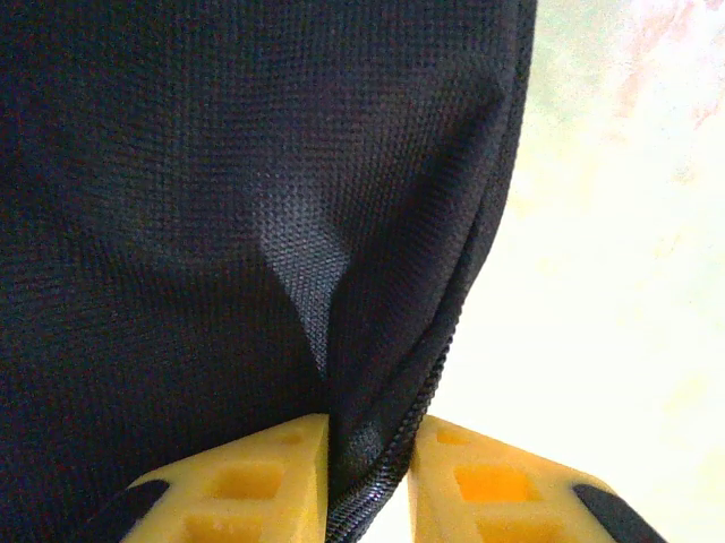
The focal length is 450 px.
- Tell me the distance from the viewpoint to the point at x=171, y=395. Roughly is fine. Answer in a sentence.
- The point at x=171, y=395 lies at roughly 10 cm from the camera.
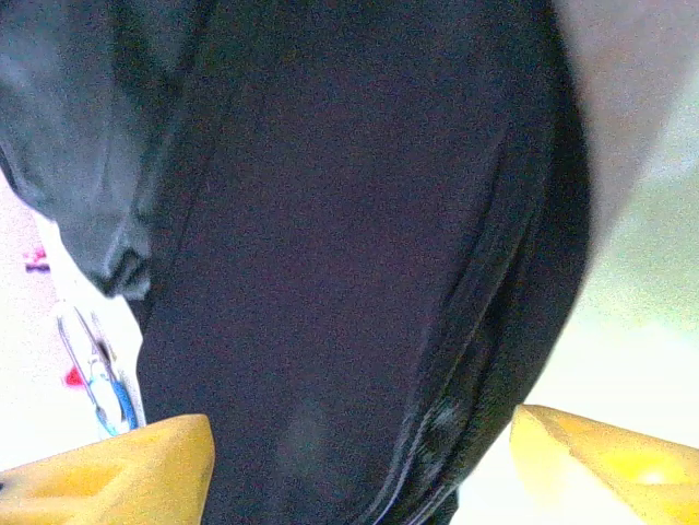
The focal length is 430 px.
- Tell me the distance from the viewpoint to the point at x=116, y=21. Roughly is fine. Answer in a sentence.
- The point at x=116, y=21 lies at roughly 20 cm from the camera.
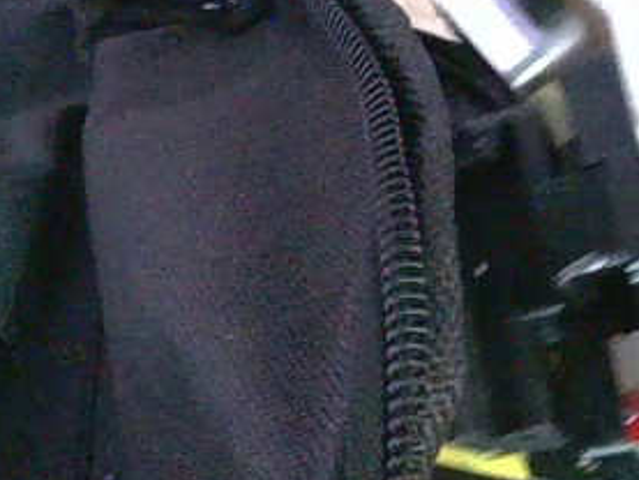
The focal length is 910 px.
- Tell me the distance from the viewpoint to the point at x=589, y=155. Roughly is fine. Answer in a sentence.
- The point at x=589, y=155 lies at roughly 15 cm from the camera.
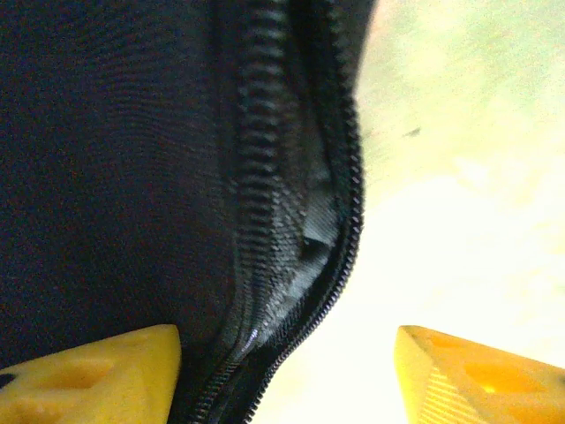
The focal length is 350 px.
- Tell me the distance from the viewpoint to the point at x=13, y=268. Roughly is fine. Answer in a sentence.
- The point at x=13, y=268 lies at roughly 10 cm from the camera.
